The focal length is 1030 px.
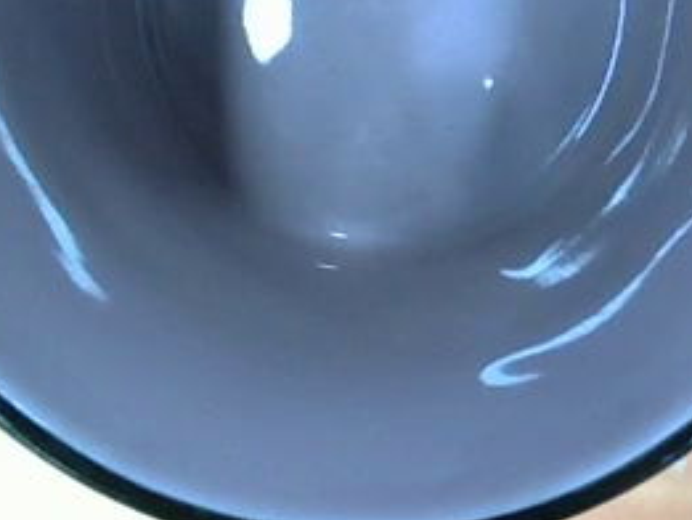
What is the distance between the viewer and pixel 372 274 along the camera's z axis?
132 mm

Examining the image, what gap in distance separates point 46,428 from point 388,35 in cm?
7.1

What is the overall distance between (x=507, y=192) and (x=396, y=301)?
0.85 inches

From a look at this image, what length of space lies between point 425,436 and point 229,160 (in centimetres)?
5.2

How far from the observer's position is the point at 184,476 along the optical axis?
9.3 cm

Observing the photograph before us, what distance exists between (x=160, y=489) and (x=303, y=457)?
15mm

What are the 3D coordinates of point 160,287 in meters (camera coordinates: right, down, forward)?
(-0.020, 0.003, 0.116)

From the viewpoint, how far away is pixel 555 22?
12.9cm

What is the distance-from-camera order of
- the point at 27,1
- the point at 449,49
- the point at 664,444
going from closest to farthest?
the point at 664,444, the point at 27,1, the point at 449,49

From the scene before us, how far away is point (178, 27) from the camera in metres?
0.133

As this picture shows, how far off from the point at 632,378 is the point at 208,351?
44 mm

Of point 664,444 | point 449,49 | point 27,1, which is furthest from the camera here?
point 449,49

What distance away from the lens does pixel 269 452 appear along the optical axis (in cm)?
10.0

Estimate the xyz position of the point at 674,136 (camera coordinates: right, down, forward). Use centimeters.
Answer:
(3.6, -1.4, 11.2)

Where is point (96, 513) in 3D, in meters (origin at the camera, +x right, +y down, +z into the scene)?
(-0.068, 0.070, 0.287)

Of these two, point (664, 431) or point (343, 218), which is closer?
point (664, 431)

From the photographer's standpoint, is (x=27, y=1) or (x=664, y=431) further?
(x=27, y=1)

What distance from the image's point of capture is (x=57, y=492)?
28.6cm

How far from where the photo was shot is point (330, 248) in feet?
0.450

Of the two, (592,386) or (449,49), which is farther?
(449,49)

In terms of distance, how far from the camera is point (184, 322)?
4.46 inches

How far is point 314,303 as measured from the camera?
0.125 meters

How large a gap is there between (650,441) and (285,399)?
0.125ft
